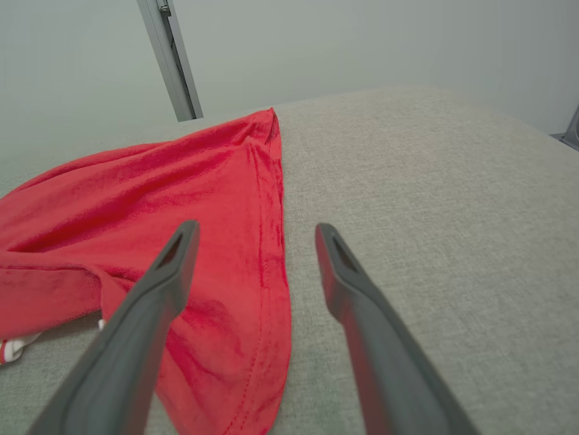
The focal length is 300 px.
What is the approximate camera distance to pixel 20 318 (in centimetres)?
14.5

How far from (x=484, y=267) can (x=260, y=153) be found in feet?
0.59

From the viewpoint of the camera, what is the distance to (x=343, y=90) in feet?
2.27

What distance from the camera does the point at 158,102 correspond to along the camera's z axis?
0.65 meters

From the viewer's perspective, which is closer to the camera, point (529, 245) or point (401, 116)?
point (529, 245)

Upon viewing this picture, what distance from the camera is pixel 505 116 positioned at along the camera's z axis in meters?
0.33

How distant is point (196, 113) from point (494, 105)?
0.73m

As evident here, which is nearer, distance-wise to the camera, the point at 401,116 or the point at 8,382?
the point at 8,382

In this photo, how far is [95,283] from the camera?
0.15 metres

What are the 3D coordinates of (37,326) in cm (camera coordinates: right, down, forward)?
(-13.6, 5.9, 14.4)

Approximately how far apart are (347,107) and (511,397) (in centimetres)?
32.2

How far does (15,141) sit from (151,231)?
75.3 cm

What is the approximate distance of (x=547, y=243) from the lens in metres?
0.19

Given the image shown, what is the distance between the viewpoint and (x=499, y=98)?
75.0 centimetres

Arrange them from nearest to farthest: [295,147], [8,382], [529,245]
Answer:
[8,382] → [529,245] → [295,147]

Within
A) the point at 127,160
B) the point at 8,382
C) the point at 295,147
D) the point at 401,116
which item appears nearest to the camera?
the point at 8,382

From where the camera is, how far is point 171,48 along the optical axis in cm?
59.3

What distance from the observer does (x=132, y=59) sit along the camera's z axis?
58.4 centimetres

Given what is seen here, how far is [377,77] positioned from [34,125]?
810 millimetres

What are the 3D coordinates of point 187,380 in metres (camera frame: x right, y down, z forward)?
(-0.046, 0.074, 0.130)

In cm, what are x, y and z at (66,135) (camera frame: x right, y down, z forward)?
(-54.3, -20.0, 65.8)

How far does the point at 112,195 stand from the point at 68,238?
4.2 centimetres

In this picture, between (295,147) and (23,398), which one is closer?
(23,398)
